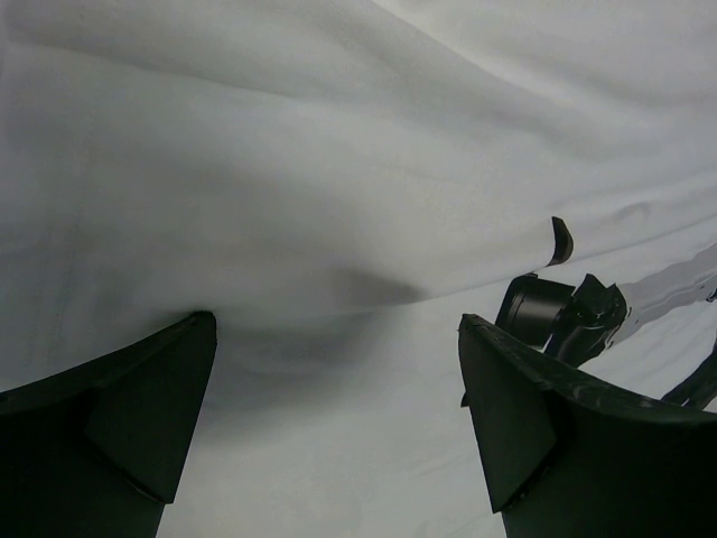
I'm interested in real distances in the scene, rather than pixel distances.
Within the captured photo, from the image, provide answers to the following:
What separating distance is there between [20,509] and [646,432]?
9.0cm

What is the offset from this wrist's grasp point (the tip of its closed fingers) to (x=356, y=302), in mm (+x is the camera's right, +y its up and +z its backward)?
(8, 6, -22)

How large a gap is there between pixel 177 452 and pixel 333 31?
125 millimetres

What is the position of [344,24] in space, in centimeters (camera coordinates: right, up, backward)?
(-0.2, 7.1, -12.4)

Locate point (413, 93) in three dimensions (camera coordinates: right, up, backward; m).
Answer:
(0.021, 0.058, -0.142)

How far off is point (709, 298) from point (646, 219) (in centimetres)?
11.9

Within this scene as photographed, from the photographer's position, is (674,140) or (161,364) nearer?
(161,364)

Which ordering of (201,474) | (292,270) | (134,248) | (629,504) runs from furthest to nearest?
(201,474) > (292,270) > (134,248) > (629,504)

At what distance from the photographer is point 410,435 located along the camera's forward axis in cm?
22.4

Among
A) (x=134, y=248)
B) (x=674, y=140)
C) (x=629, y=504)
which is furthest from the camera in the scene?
(x=674, y=140)

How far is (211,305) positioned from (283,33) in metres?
0.09

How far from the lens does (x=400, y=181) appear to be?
15.5 centimetres

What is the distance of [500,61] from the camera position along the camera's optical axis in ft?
0.49

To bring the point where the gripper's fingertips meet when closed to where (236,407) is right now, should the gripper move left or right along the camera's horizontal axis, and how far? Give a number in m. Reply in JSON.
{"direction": "left", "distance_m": 0.039}

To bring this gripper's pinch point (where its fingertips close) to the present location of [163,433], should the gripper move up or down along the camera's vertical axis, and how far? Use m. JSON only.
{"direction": "down", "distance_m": 0.024}

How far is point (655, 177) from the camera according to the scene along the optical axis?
0.685ft

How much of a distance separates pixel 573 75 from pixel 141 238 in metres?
0.16

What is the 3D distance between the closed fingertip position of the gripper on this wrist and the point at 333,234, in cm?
3.1

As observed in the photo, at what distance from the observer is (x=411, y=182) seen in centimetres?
15.7

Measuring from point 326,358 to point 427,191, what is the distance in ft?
0.25

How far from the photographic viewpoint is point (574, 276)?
218mm

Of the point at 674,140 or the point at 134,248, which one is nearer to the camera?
the point at 134,248

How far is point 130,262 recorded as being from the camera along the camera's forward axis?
13.1cm

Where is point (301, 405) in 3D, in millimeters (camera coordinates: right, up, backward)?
(-20, -55, -184)

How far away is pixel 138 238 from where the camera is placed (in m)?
0.13

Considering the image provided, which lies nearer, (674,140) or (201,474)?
(201,474)

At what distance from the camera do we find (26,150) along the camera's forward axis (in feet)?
0.35
